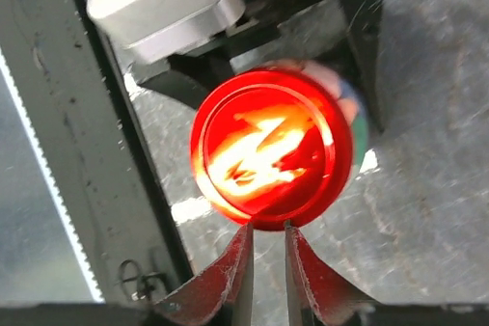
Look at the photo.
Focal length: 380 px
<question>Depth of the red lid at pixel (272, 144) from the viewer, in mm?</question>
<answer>Depth: 139 mm.</answer>
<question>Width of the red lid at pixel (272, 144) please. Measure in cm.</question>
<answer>It measures about 6.0 cm.</answer>
